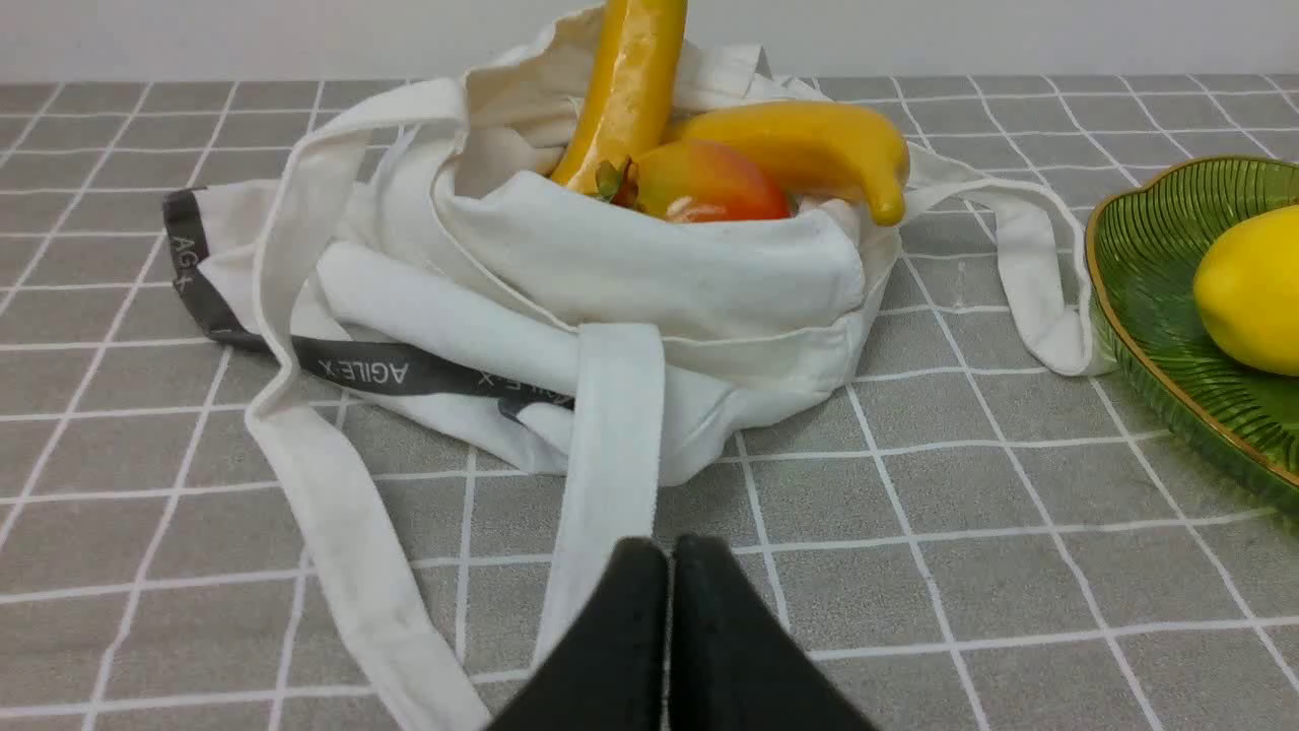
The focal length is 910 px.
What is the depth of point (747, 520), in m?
0.30
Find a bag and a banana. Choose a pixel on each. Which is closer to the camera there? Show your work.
Bag: pixel (584, 333), depth ≈ 27.8 cm
Banana: pixel (642, 31), depth ≈ 36.0 cm
Comparison: 27.8 < 36.0
Closer: bag
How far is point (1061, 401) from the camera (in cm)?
35.4
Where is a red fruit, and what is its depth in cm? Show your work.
Position in the image: (692, 184)
Edges: (598, 185), (770, 178)
Span in pixels = √((770 - 598)² + (185 - 178)²) = 172 px
Real span ≈ 6.5 cm
Distance = focal length · real span / span in pixels = 910 · 6.5 / 172 = 34.4 cm
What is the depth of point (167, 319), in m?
0.36
